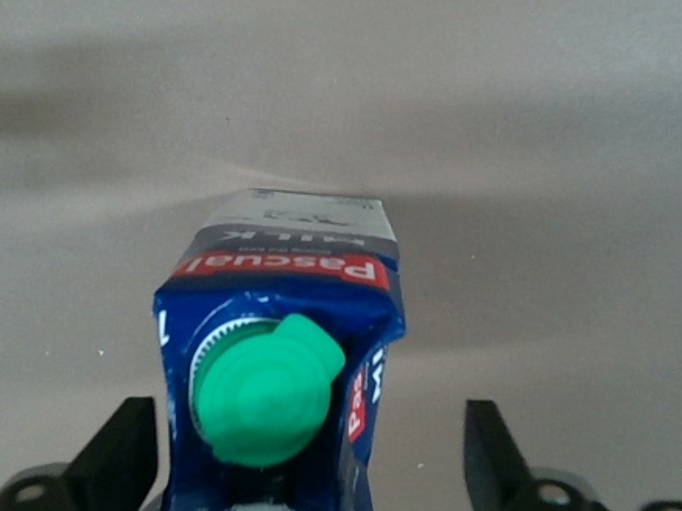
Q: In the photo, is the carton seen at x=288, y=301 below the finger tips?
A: no
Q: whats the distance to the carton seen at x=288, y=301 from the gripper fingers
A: 5.3 centimetres
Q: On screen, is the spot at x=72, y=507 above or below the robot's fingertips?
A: below
